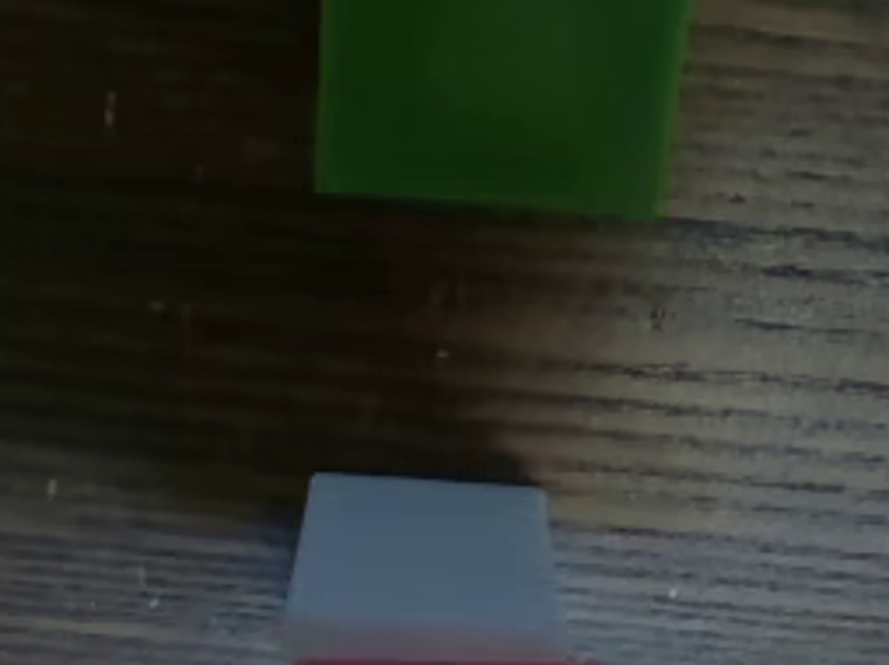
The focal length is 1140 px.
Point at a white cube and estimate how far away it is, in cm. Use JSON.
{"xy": [425, 561], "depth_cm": 11.0}
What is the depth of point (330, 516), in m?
0.117
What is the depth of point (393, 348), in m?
0.118
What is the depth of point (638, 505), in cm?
12.7
